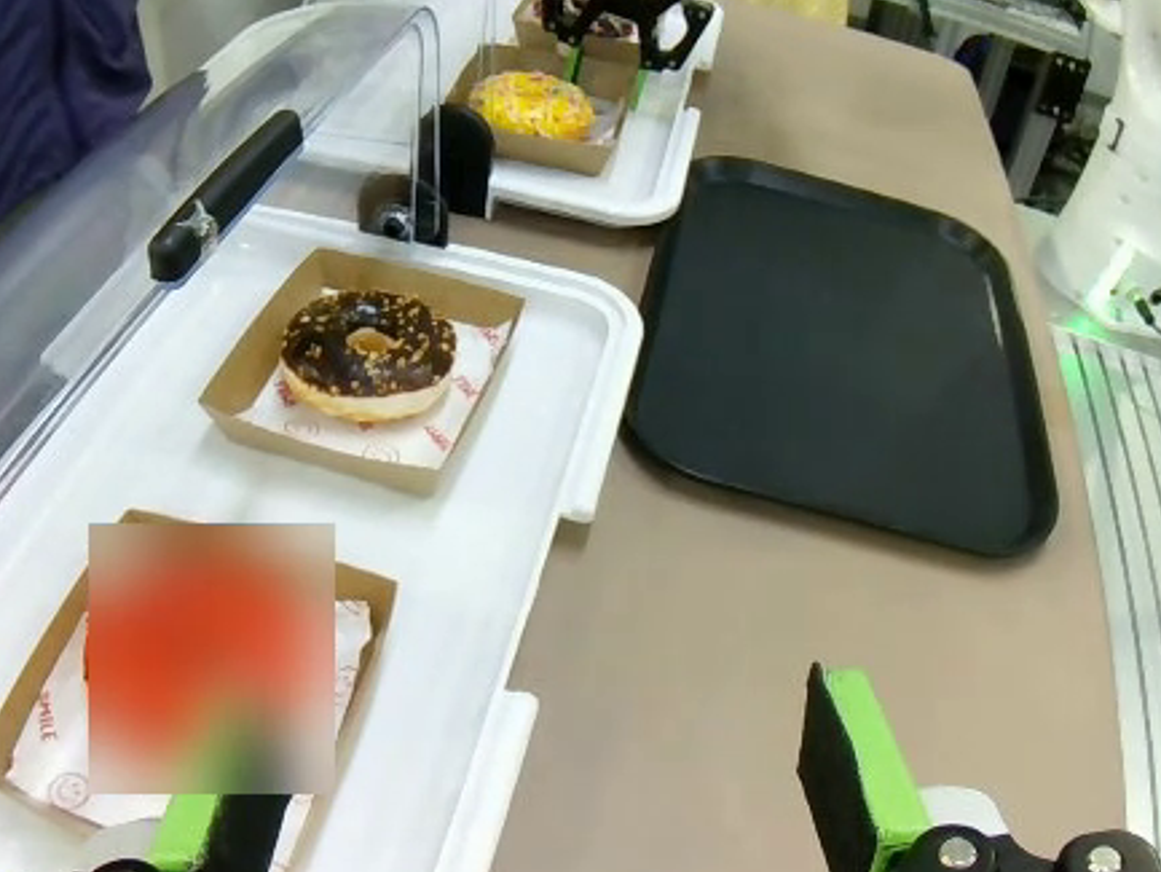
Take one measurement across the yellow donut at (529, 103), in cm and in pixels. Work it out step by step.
Real size ≈ 9.4 cm
Edge pixels: (470, 96), (592, 111)
Size in pixels = √((592 − 470)² + (111 − 96)²) = 123 px
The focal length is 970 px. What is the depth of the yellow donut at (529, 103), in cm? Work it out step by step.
Distance from the camera = focal length × real size ÷ size in pixels = 970 × 9.4 ÷ 123 = 74.1 cm
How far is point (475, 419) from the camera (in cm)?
51.3
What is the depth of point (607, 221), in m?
0.632
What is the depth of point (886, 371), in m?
0.571
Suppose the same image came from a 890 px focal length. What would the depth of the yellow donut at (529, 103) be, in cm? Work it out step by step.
Distance from the camera = focal length × real size ÷ size in pixels = 890 × 9.4 ÷ 123 = 68.0 cm
